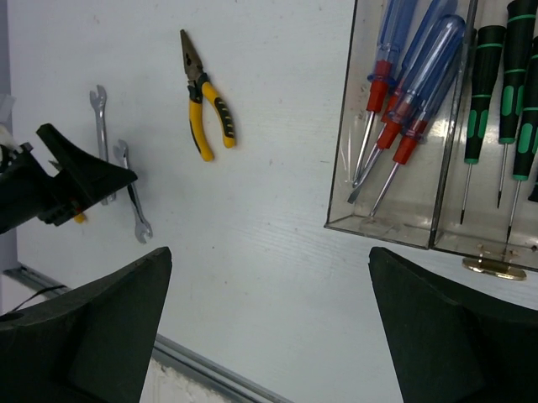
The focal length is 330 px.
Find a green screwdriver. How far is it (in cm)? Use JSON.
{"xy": [488, 50], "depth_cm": 23.5}
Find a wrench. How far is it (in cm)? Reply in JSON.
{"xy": [143, 228], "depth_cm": 47.7}
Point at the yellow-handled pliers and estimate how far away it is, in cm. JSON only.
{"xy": [198, 87], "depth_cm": 38.8}
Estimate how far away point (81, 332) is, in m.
0.08
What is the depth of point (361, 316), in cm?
32.1
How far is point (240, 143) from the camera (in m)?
0.38
